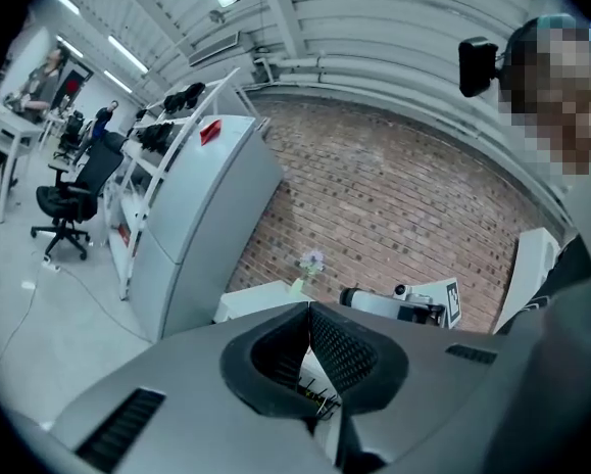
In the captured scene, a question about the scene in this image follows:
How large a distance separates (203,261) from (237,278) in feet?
1.542

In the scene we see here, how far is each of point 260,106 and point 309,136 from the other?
0.997 metres

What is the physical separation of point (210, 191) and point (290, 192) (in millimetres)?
706

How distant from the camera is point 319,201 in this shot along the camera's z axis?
1.210 metres

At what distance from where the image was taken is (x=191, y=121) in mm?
847

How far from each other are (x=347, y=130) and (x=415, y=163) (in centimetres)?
70.3

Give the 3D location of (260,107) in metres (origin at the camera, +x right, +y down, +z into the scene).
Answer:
(-0.486, -1.680, 1.644)

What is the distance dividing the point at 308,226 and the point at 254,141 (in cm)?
71.2

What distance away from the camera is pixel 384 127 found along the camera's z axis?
113.1 centimetres

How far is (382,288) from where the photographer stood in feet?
3.239

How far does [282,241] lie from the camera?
49.48 inches

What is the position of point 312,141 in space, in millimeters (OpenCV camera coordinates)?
(155, -913, 1319)

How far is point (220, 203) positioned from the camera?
843 millimetres

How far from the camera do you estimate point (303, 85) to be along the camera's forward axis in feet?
4.323

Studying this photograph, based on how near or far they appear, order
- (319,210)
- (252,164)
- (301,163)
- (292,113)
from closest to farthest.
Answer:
(252,164) < (319,210) < (301,163) < (292,113)

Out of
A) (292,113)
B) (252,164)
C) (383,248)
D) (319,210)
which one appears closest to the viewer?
(252,164)

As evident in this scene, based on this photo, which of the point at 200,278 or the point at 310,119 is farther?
the point at 310,119

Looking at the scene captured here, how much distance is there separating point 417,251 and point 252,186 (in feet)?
4.175

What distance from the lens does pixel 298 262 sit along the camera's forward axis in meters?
1.194

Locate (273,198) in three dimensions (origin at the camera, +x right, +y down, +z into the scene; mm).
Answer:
(-201, -338, 1340)

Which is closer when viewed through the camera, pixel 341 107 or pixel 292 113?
pixel 341 107

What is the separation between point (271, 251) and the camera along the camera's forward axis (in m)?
1.274

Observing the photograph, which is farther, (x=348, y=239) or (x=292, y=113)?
(x=292, y=113)
